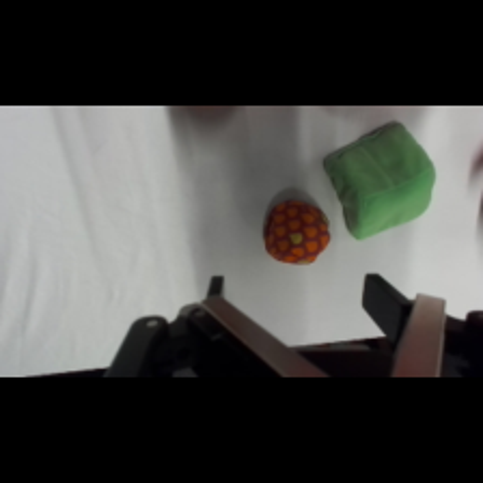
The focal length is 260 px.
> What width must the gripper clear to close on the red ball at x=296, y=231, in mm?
My estimate is 62 millimetres.
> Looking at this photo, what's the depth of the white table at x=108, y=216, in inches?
The white table at x=108, y=216 sits about 11 inches away.
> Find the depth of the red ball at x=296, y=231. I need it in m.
Roughly 0.24 metres.
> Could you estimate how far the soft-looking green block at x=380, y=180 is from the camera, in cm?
Roughly 25 centimetres.
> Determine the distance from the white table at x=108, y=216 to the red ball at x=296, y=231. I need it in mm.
Just about 204 millimetres.
